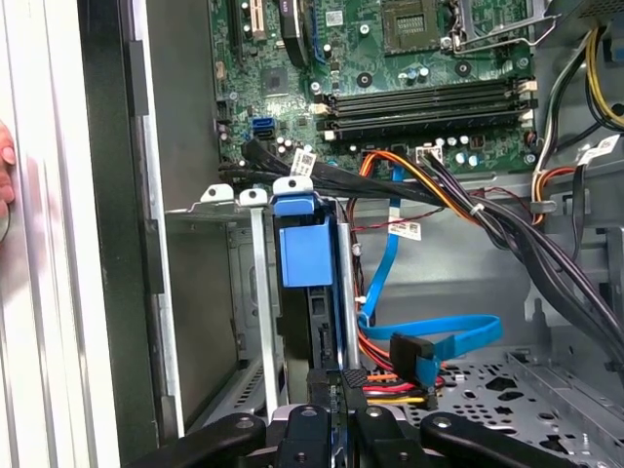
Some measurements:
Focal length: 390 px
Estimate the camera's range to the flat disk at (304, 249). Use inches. 6.6 in
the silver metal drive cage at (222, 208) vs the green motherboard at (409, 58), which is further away the green motherboard
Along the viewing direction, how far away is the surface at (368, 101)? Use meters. 0.296 m
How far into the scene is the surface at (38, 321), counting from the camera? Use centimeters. 35.9 cm
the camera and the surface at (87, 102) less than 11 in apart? yes
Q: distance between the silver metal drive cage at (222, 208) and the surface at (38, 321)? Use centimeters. 28.9 cm
